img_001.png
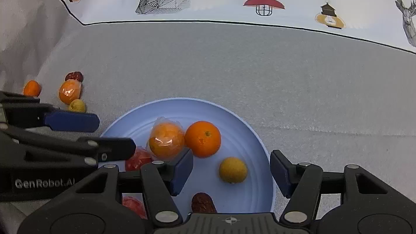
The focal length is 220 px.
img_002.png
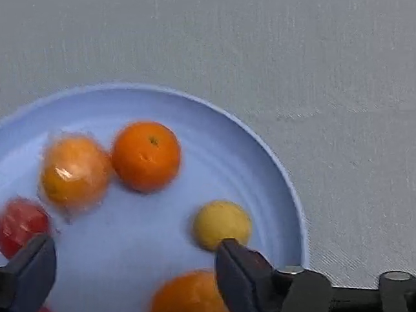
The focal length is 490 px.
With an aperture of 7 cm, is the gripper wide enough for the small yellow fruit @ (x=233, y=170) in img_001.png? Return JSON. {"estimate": true}
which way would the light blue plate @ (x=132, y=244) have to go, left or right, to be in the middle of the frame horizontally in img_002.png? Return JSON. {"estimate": "right"}
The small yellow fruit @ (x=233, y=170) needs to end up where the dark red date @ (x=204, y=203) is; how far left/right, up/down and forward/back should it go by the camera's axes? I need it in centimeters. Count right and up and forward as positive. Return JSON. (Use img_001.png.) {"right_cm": -2.7, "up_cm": -2.7, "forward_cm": -1.9}
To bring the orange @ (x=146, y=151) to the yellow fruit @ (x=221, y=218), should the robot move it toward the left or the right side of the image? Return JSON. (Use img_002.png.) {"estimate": "right"}
